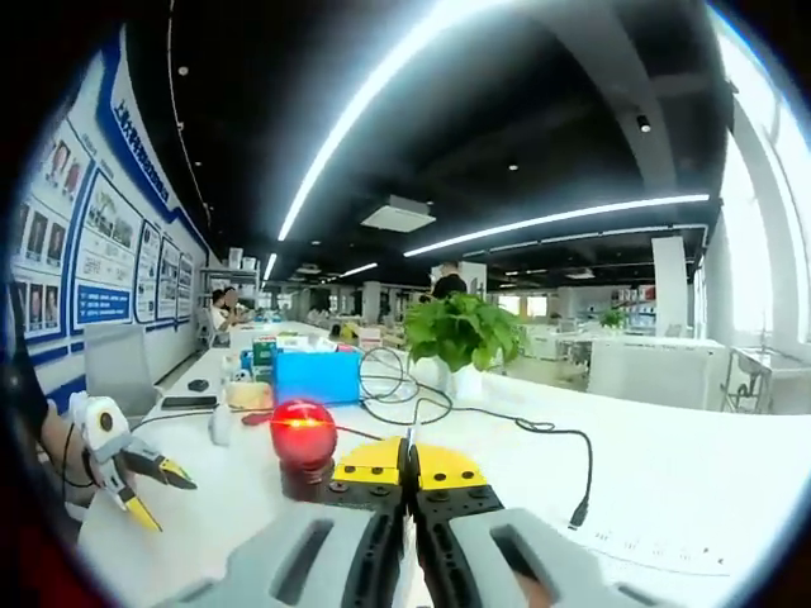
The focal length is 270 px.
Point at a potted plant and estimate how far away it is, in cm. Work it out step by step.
Pixel: (463, 332)
Edge pixels: (434, 300), (487, 368)
Size in pixels = √((487 − 434)² + (368 − 300)²) = 86 px
Physical size ≈ 23.4 cm
Depth = focal length × physical size ÷ size in pixels = 270 × 23.4 ÷ 86 = 73.5 cm
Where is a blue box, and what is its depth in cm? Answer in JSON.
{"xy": [317, 375], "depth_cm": 59.9}
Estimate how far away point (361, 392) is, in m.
0.763
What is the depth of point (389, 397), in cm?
74.4
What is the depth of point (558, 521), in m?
0.223
